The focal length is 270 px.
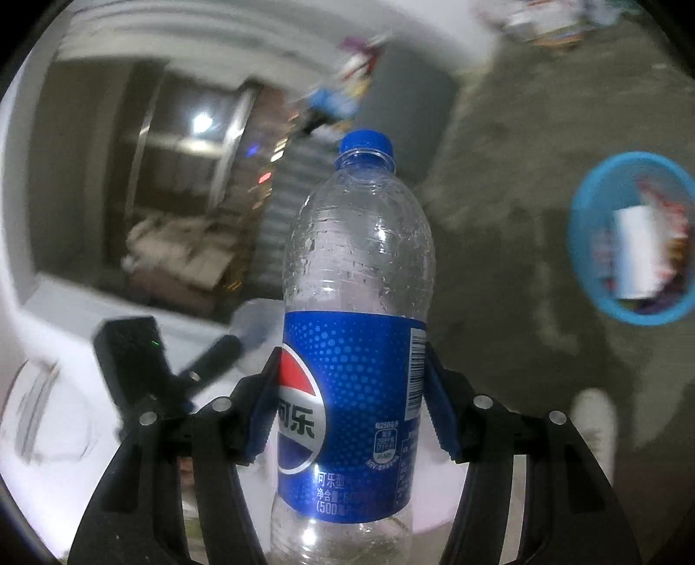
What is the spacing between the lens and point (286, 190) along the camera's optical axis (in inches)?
92.52

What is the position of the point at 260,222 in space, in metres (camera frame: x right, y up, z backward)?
(-0.925, 0.632, -2.441)

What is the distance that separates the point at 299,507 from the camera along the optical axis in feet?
0.258

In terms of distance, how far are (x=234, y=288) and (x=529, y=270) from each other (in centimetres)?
266.5

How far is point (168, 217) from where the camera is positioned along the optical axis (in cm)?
200.8

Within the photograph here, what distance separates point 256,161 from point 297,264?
249.3 cm

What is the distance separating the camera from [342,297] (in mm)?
94

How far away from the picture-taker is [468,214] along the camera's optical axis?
0.821 meters

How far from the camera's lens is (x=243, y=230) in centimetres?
242.4

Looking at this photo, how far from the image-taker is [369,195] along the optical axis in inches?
4.20

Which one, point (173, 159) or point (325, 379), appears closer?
point (325, 379)

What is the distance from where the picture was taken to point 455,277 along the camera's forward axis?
828mm

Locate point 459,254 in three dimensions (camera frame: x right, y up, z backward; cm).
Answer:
(34.1, 10.8, -82.5)

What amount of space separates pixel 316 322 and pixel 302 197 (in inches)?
99.74

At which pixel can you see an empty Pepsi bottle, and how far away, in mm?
(356, 261), 96 mm

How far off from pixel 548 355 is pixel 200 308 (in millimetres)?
2193

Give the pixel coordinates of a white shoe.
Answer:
(595, 426)

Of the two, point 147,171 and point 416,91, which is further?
point 147,171

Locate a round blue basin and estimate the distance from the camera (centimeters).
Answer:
(582, 244), 29.5 centimeters

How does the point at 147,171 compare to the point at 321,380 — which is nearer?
the point at 321,380
